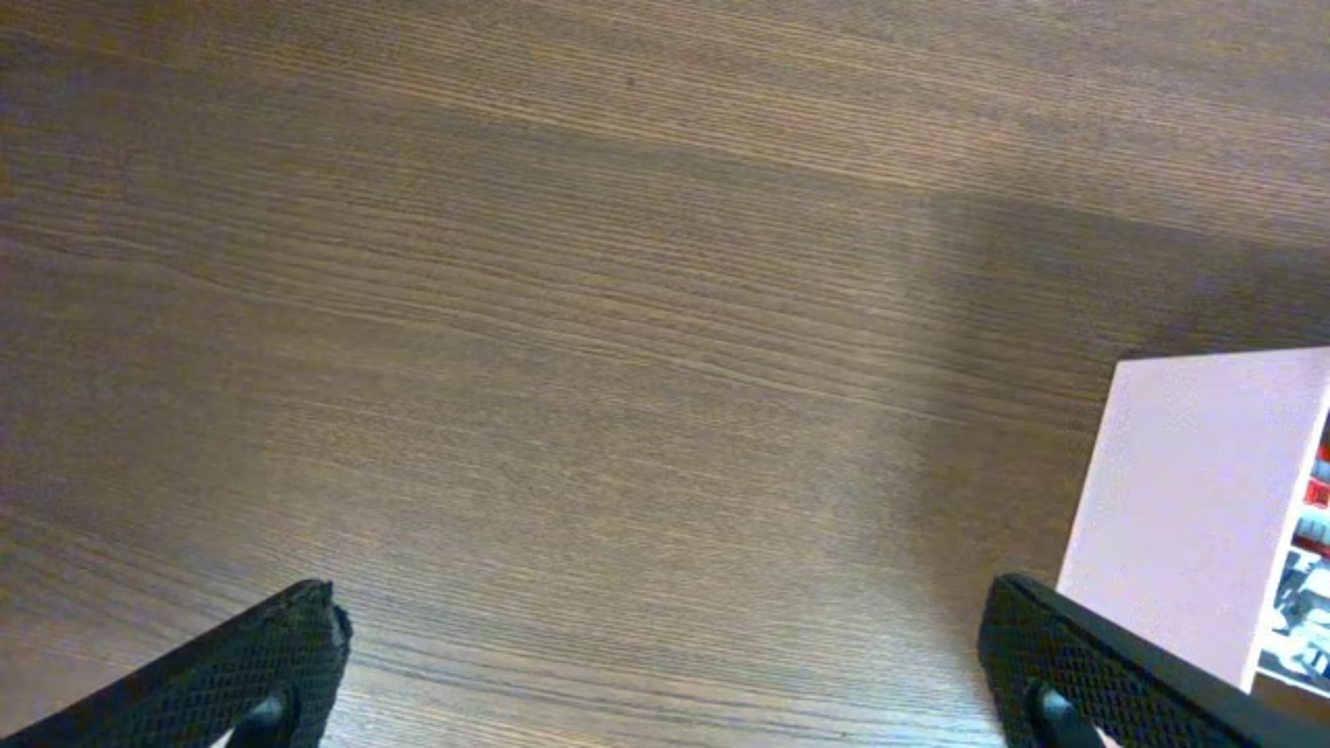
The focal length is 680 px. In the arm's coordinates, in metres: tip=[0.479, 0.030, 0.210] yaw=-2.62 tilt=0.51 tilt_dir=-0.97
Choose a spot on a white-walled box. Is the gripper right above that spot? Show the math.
White-walled box: at (1193, 508)
Spot straight below the gripper: (684, 473)
Offset right in the image: about 0.175 m
Offset up in the image: about -0.003 m
Image right, in the arm's axes = (cos(yaw), sin(yaw)) = (cos(-2.62), sin(-2.62)) = (-0.867, -0.498)
Image up, in the arm's axes = (-sin(yaw), cos(yaw)) = (0.498, -0.867)
Move = offset right * image right + offset up * image up = 0.175 * (-0.867, -0.498) + (-0.003) * (0.498, -0.867) = (-0.153, -0.085) m
Target = tip + move = (0.479, 0.030) + (-0.153, -0.085) = (0.326, -0.055) m
Length of the move = sqrt((-0.153)^2 + (-0.085)^2) = 0.175 m
Lined up (within 0.02 m)? 0.175 >= 0.02, so no
